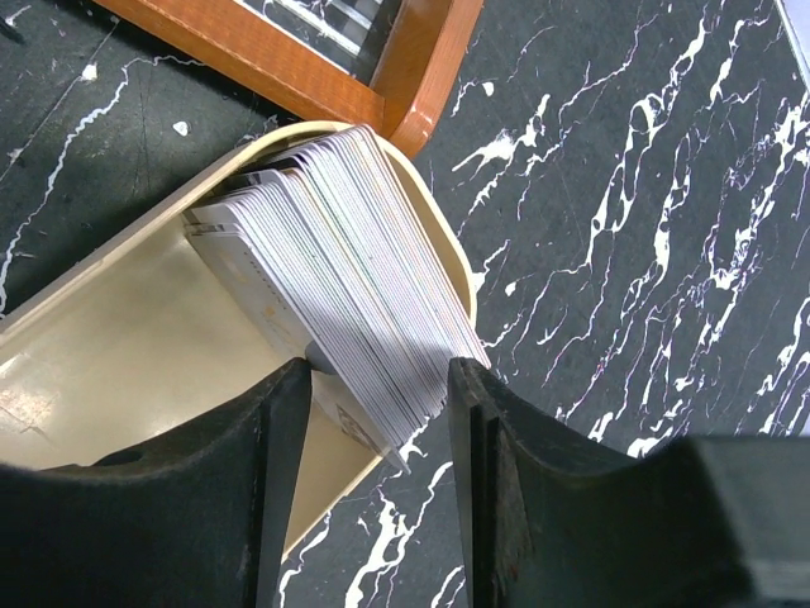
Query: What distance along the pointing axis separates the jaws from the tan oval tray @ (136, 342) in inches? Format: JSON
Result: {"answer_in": 0.4}
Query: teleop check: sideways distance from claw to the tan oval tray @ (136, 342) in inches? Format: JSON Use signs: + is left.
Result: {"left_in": 3.0}
